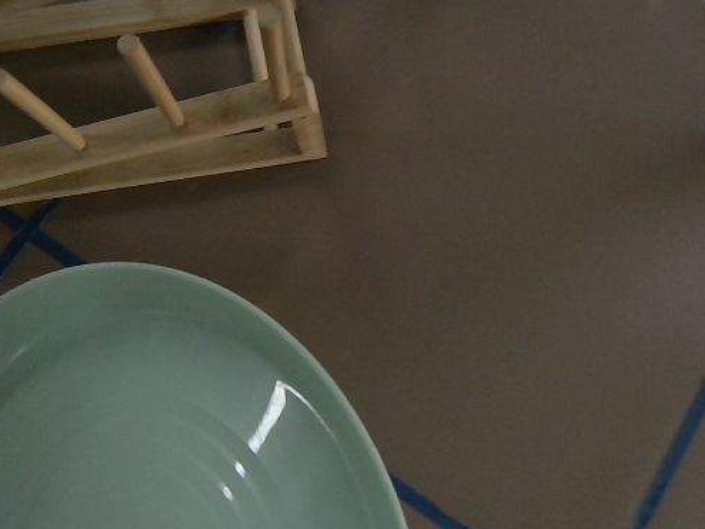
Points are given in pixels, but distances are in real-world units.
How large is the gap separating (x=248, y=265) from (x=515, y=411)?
0.19 meters

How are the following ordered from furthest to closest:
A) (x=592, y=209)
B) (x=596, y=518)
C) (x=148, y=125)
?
(x=592, y=209) > (x=596, y=518) > (x=148, y=125)

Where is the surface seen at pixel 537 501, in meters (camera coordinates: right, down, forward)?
(0.111, 0.141, 0.392)

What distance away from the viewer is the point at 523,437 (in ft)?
1.30

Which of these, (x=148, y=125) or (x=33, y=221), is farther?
(x=33, y=221)

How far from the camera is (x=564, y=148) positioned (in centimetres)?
42.6

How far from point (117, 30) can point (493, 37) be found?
0.799ft

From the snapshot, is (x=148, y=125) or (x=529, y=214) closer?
(x=148, y=125)

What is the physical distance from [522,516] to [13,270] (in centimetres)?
33.9

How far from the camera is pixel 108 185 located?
1.309ft

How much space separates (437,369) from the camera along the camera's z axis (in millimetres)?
403

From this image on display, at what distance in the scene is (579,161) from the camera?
1.395 ft

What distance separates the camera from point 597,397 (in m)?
0.40

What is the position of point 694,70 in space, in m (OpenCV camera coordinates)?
(0.230, -0.131, 0.439)

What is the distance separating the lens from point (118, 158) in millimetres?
353

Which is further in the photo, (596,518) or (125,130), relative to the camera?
(596,518)

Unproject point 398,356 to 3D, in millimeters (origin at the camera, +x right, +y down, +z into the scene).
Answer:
(28, 56, 403)

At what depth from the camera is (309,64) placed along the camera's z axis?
432 mm

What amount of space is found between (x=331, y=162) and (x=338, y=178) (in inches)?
0.44

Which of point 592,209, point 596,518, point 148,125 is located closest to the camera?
point 148,125

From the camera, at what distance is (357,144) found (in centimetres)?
42.4

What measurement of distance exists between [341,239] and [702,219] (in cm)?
23.3

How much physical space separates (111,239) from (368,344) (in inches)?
6.72
